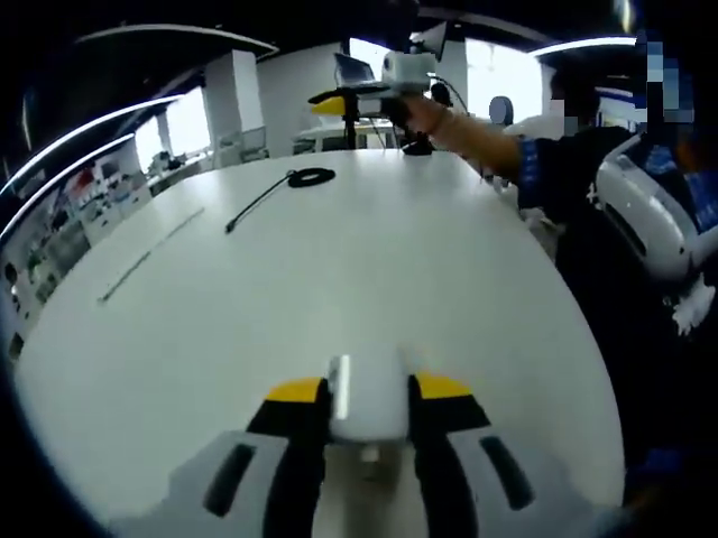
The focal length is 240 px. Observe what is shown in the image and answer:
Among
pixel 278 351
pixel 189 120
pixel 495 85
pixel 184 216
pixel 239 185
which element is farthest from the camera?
pixel 189 120

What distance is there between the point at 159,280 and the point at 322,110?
0.323m

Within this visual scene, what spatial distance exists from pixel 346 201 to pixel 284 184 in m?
0.193

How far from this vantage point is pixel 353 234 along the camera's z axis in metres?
0.257

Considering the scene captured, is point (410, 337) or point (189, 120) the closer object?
point (410, 337)

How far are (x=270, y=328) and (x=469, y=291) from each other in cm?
15.4

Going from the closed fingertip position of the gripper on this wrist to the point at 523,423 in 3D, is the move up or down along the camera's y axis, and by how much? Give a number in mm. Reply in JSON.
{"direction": "down", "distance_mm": 36}

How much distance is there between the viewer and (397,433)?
7.3cm

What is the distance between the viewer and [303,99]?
3.857 m

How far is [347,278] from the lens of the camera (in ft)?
0.650

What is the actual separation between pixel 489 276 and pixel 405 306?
0.085 m

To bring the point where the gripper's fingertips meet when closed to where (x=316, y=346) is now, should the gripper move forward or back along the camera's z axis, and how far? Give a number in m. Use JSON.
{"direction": "forward", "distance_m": 0.021}

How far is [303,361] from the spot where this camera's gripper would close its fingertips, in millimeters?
38

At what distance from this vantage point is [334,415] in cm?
8.3

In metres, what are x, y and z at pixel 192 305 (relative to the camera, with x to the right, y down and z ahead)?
(-0.162, 0.035, 0.179)

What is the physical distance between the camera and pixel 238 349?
0.471 feet

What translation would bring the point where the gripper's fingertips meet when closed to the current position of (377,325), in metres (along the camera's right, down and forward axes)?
(0.012, -0.012, 0.032)

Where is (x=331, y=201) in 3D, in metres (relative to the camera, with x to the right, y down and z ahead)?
(-0.048, -0.100, 0.343)

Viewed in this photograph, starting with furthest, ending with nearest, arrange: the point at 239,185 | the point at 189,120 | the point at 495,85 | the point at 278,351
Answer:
the point at 189,120, the point at 495,85, the point at 239,185, the point at 278,351

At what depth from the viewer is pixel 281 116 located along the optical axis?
4.097 metres

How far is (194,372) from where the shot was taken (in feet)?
0.408

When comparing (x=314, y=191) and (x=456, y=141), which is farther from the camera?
(x=314, y=191)

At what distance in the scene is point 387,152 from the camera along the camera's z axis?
64.9 cm

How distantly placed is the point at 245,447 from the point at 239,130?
180.15 inches

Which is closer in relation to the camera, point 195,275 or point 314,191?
point 195,275

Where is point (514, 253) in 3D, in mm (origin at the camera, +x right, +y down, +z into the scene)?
(158, -15, 211)

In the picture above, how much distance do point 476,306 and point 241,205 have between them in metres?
0.401
